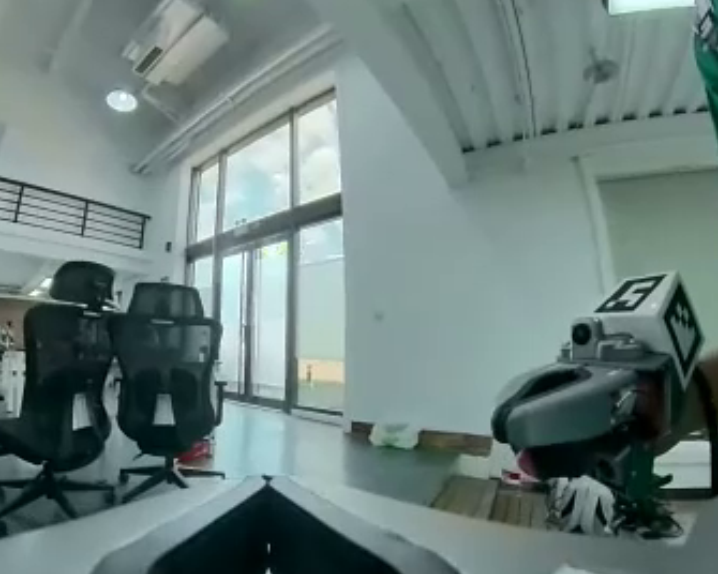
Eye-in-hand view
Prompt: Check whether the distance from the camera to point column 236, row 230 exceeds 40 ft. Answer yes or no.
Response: no

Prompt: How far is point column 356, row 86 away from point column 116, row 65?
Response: approximately 14.1 ft

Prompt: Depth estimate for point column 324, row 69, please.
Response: approximately 13.3 ft

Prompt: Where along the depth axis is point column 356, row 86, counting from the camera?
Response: approximately 12.3 ft

